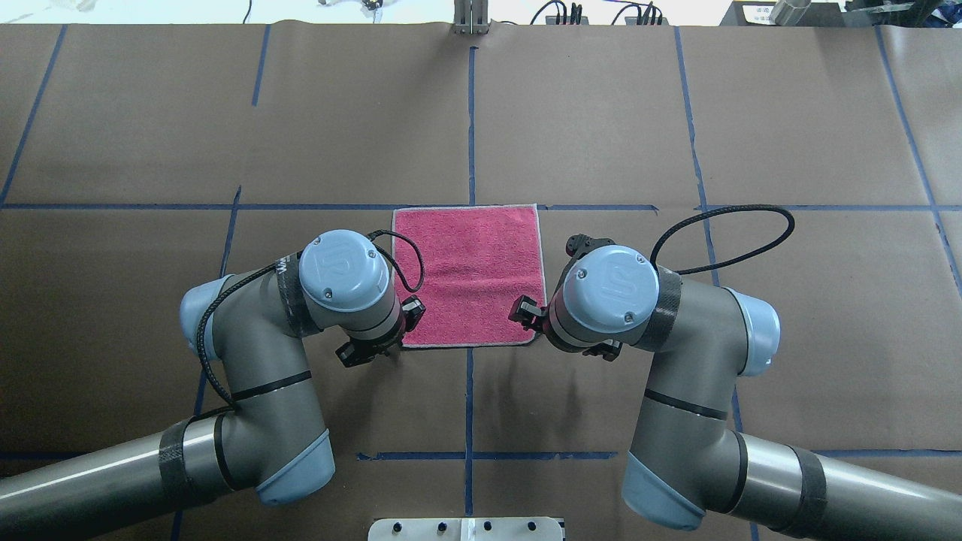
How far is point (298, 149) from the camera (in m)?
0.94
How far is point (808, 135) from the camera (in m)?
0.95
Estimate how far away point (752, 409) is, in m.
0.79
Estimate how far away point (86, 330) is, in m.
0.82
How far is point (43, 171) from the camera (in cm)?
90.5
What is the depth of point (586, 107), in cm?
97.4
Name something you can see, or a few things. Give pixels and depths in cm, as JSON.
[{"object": "black tray under cup", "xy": [740, 13], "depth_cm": 110.1}, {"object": "aluminium frame post", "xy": [470, 16], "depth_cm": 98.9}, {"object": "silver metal cup", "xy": [785, 13], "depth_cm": 107.8}]
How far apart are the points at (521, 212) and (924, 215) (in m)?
0.69
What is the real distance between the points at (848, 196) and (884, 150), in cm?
12.8
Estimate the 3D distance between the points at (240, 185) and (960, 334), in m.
1.20
